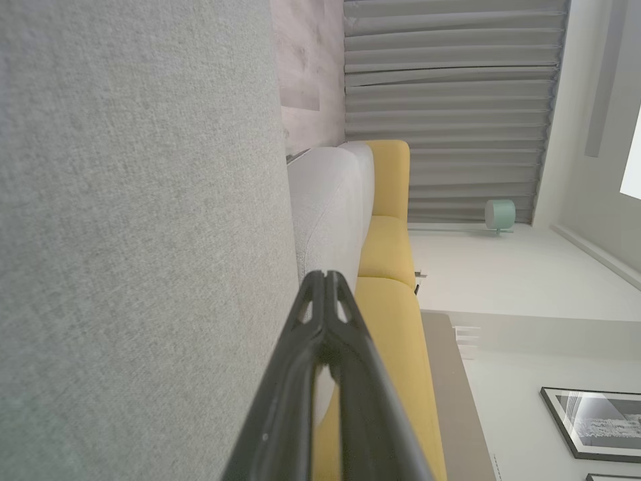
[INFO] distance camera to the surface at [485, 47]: 3.10 meters
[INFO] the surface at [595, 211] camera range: 2.88 meters
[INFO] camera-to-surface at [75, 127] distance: 0.11 meters
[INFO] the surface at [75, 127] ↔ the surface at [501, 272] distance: 2.79 meters
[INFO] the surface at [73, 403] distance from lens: 0.11 meters
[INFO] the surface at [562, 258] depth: 2.70 meters
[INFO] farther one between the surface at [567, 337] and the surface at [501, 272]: the surface at [501, 272]
